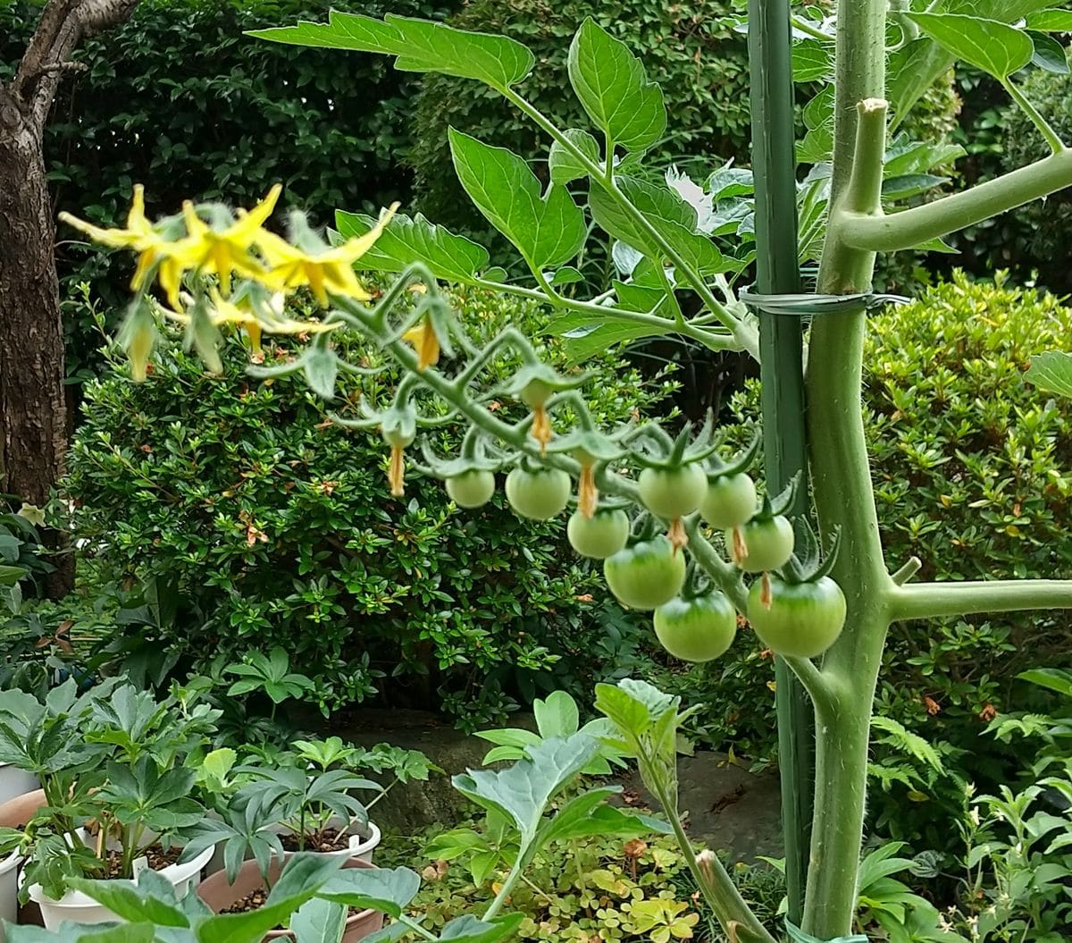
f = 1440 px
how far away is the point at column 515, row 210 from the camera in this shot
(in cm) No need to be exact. The camera is 48 cm from the point at column 515, row 210.
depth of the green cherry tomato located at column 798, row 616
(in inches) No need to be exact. Around 14 in.
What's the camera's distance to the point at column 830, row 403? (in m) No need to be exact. 0.44 m from the camera.
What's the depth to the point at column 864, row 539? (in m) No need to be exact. It's 0.43 m away.
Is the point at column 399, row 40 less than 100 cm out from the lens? Yep.
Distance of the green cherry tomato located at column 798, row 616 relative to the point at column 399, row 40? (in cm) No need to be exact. Approximately 22 cm.
